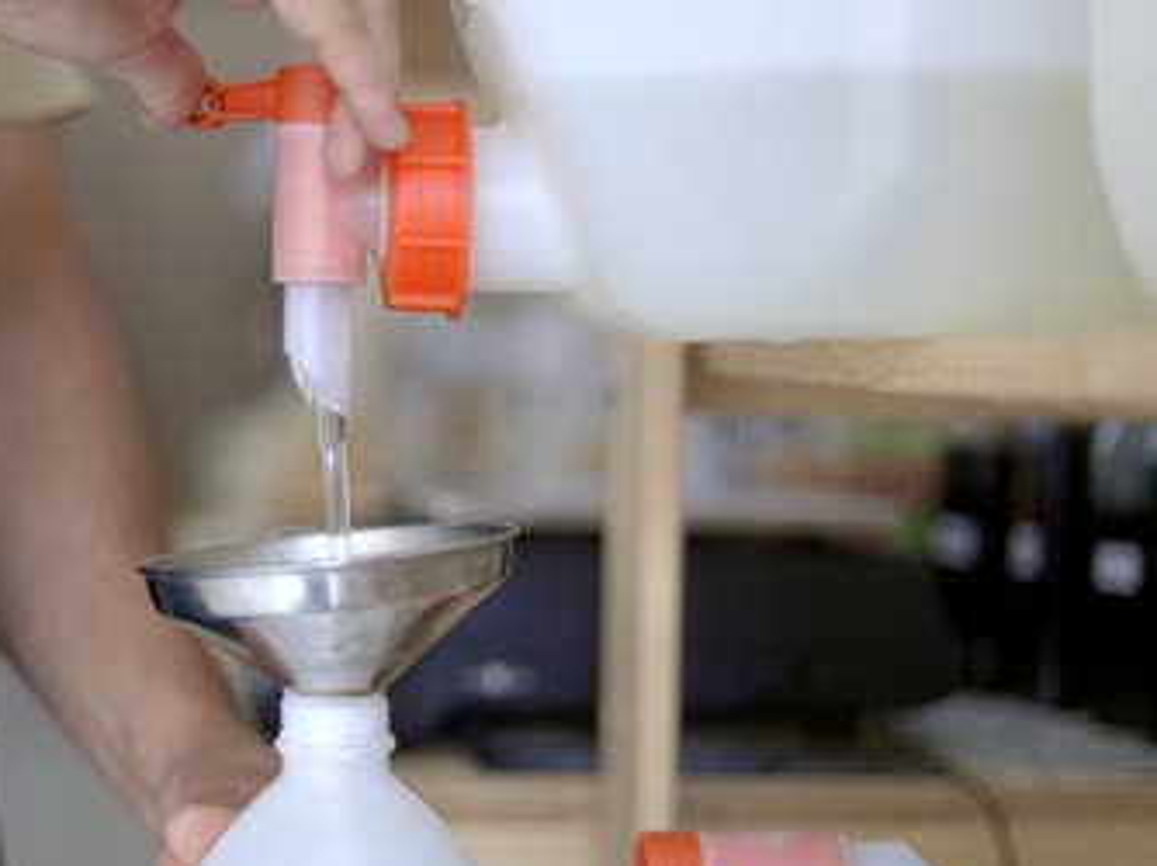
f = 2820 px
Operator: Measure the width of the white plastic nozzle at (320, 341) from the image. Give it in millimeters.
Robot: 20 millimeters
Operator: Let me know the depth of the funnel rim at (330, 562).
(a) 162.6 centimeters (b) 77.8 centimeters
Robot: b
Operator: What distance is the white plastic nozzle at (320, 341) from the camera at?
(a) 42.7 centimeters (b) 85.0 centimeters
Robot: b
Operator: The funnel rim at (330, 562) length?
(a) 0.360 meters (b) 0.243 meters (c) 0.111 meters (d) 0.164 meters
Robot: c
